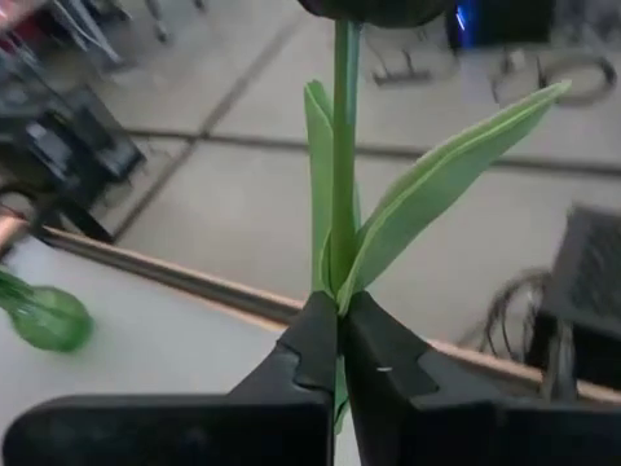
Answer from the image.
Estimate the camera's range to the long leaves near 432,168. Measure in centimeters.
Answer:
It's about 10.4 centimeters away.
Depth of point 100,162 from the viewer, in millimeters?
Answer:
About 2206 millimeters.
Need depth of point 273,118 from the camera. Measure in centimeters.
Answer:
Depth: 222.2 centimeters.
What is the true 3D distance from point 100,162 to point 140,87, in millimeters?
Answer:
Just about 997 millimeters.
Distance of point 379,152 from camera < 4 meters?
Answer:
yep
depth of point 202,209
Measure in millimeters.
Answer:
Close to 1943 millimeters.
